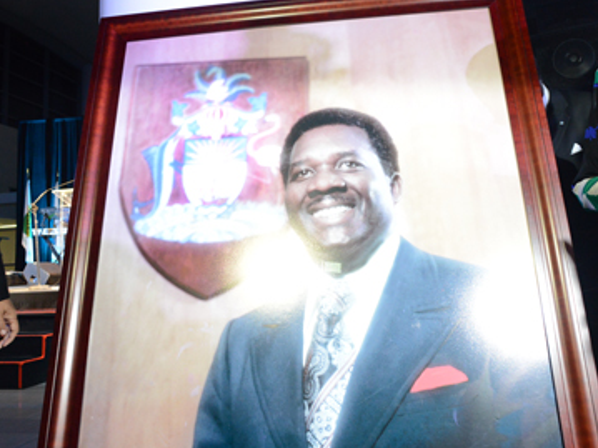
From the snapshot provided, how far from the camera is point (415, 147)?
0.64 meters

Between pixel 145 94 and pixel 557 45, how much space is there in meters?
1.54

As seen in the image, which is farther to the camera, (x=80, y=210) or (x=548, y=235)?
(x=80, y=210)

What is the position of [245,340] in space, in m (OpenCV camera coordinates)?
(-0.06, 0.14, 0.64)

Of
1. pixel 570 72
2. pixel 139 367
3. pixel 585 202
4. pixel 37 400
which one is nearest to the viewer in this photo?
pixel 139 367

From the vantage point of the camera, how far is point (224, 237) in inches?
26.4

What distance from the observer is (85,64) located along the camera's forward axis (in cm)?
1064

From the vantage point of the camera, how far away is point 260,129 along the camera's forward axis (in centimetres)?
69

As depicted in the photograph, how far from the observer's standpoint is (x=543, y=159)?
1.99 ft

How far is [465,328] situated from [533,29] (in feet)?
5.47

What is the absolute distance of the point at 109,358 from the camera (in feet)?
2.17

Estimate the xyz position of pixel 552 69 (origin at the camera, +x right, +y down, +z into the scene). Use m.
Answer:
(0.88, -0.54, 1.72)

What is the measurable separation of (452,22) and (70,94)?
11584 mm

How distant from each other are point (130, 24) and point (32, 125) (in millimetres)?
9956

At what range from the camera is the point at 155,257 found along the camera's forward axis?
0.69m

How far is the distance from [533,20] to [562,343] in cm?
169

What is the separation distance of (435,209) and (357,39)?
26cm

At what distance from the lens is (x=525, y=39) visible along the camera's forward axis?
0.64 m

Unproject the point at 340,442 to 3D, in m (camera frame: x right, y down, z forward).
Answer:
(0.05, 0.24, 0.58)

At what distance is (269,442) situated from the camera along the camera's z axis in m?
0.61

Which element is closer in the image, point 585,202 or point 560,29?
point 585,202

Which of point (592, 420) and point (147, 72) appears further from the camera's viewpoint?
point (147, 72)

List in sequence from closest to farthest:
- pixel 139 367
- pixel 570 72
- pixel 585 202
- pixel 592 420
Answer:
pixel 592 420 < pixel 139 367 < pixel 585 202 < pixel 570 72
